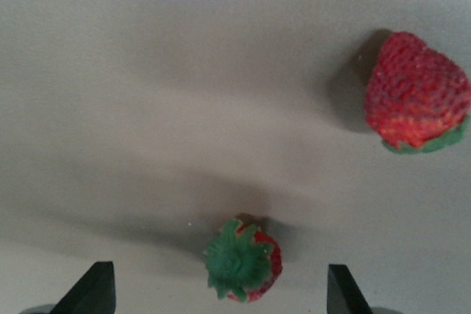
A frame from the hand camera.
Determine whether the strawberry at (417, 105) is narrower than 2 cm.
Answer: nope
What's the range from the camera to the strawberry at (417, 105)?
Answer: 11.0 cm
